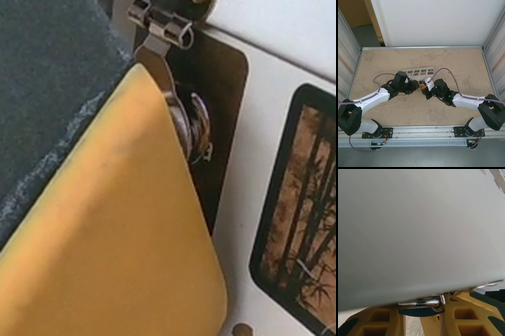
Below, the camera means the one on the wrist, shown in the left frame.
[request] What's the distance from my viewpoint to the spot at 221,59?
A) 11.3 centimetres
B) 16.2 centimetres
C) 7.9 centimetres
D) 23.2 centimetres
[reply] C)
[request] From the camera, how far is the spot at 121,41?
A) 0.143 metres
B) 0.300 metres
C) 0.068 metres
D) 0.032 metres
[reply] C)
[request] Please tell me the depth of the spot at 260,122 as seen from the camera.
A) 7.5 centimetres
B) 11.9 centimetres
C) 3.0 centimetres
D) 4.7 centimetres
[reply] A)
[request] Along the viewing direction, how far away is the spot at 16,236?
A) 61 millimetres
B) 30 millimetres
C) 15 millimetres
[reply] A)
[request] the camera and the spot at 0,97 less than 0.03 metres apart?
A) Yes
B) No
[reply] B)
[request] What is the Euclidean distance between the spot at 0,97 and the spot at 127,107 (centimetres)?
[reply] 1.3 centimetres.
